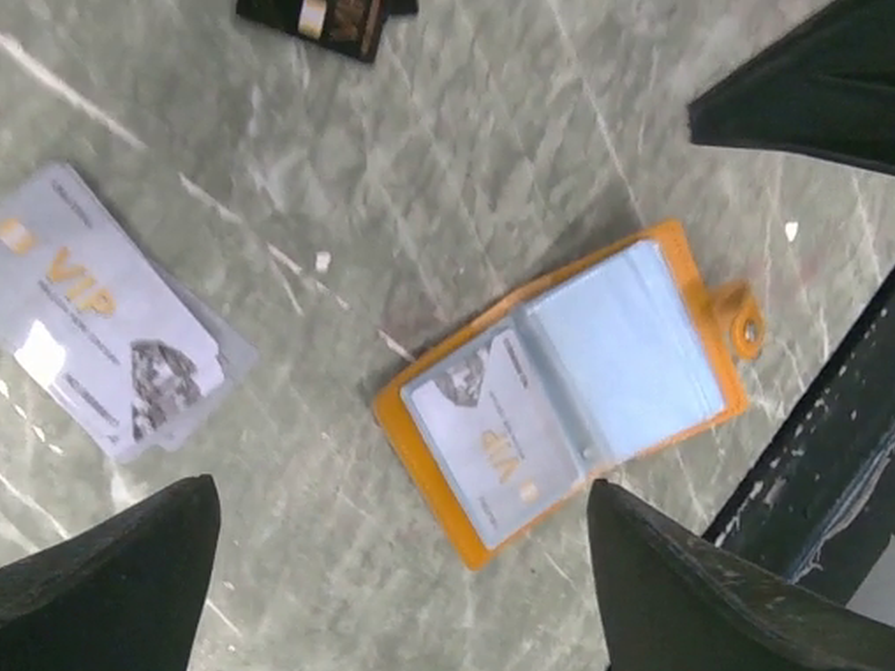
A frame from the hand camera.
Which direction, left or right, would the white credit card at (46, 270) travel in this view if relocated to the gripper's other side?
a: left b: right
b
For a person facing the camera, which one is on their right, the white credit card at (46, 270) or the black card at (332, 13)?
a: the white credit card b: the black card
a
